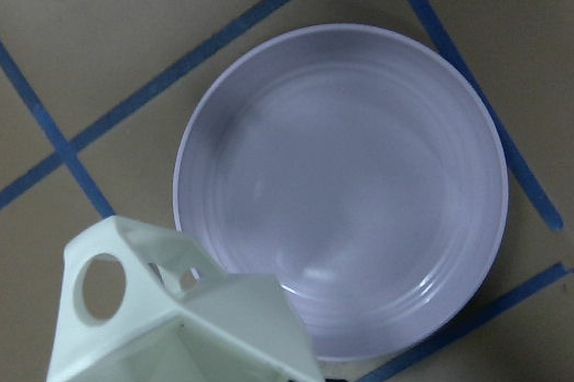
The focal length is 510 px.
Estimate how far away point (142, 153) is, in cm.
33.0
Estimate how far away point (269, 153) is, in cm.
32.1
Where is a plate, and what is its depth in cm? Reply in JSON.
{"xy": [340, 167], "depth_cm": 32.0}
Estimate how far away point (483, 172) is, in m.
0.303
